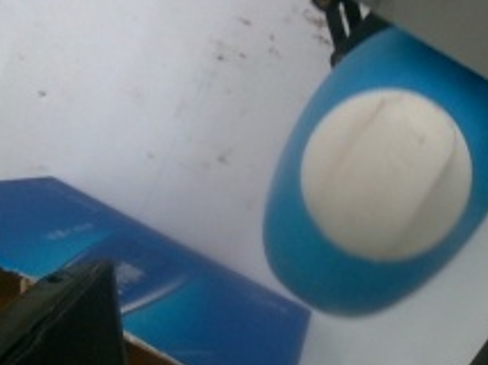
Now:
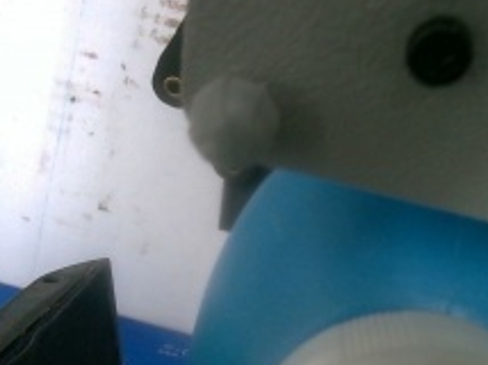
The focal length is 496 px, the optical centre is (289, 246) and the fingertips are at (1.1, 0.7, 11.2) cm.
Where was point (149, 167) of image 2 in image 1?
[272, 131]
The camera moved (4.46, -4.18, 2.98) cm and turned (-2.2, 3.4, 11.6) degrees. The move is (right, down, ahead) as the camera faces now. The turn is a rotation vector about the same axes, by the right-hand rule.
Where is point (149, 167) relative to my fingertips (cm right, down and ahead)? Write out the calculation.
Match in image 1: (272, 131)
Lens distortion: small
Corrected for the turn = (272, 131) rotated by (2.2, -3.4, -11.6) degrees = (217, 119)
Shift in x = 217 - 149 = 68 px
Pixels from centre = 217 - 289 = -72 px
Depth = (focal length * move right - pixels from centre * move ahead) / shift = (496 * 4.46 - (-72) * 2.98) / 68 = (2212.16 - (-214.56)) / 68 = 2426.72 / 68 = 35.7 cm
Right of the camera = (x - centre x) * depth / focal length = (149 - 289) * 35.7 / 496 = -10.1 cm
Down from the camera = (y - centre y) * depth / focal length = (167 - 246) * 35.7 / 496 = -5.7 cm
Offset = (right, down, depth) - fingertips = (-10.1, -5.7, 35.7) - (1.1, 0.7, 11.2) = (-11.2, -6.4, 24.5) cm
Is that point where the fingertips would close? no
